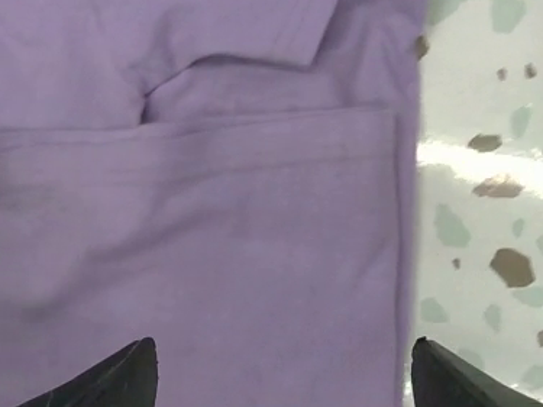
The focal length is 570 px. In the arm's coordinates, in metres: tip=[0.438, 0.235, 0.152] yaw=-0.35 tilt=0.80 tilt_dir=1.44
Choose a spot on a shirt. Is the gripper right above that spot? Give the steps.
Shirt: at (204, 190)
Going straight down, the gripper lands at: (346, 294)
Error right in the image ≈ -0.072 m
Error up in the image ≈ 0.051 m
Image right, in the arm's axes = (cos(yaw), sin(yaw)) = (cos(-0.35), sin(-0.35)) = (0.939, -0.343)
Image up, in the arm's axes = (-sin(yaw), cos(yaw)) = (0.343, 0.939)
Move = error right × image right + error up × image up = -0.072 × (0.939, -0.343) + 0.051 × (0.343, 0.939) = (-0.050, 0.073) m
New position = tip + move = (0.438, 0.235) + (-0.050, 0.073) = (0.388, 0.308) m
Distance to move = √((-0.050)² + 0.073²) = 0.088 m
Lined up (within 0.02 m)? 0.088 ≥ 0.02, so no
